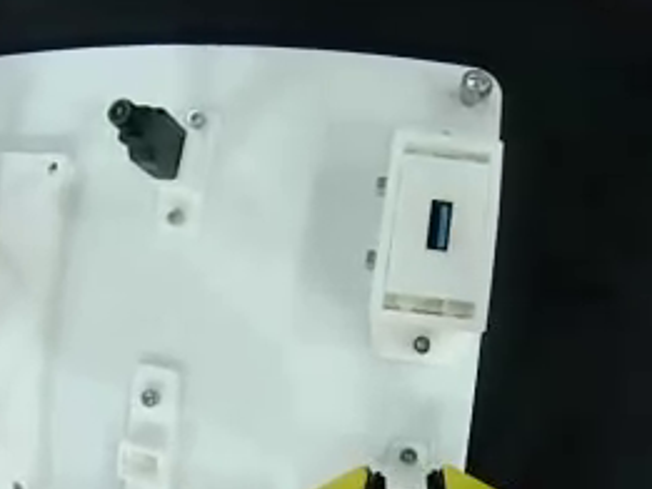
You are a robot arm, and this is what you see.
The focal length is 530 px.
**How far back from the lens is the spot at pixel (123, 198)?**
16.0 cm

**How far does the spot at pixel (196, 68) lie from the point of view of this shot?**
16.5 cm

**I want to know how far the spot at pixel (560, 31) is from the spot at pixel (123, 198).**
15.4 cm

**How far would I have to move to get from the spot at pixel (286, 397) to the spot at pixel (148, 440) in a straight line?**
4.6 cm

